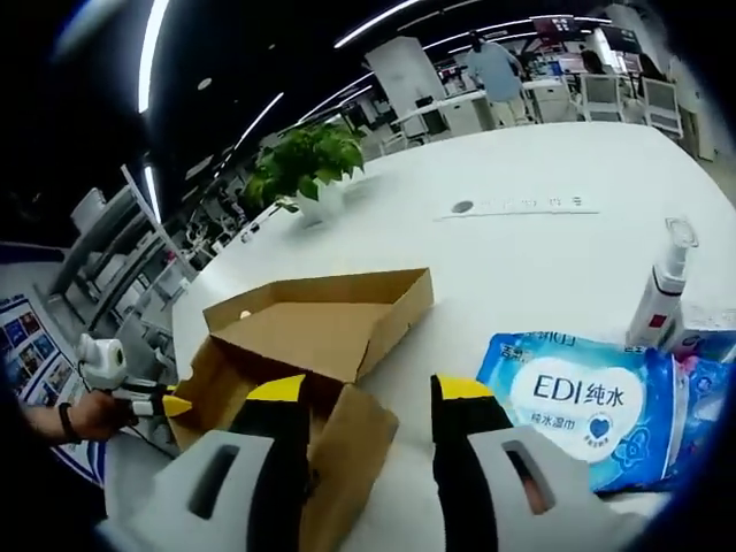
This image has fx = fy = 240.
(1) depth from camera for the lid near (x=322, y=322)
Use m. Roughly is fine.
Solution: 0.28 m.
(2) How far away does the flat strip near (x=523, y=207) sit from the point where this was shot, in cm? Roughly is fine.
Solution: 32 cm.
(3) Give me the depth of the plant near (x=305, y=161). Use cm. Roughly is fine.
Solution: 58 cm.
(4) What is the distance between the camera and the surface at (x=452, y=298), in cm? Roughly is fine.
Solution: 27 cm.
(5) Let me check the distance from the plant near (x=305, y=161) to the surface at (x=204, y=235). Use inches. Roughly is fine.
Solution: 209 in.
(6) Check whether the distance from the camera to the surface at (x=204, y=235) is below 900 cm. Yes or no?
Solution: Yes.
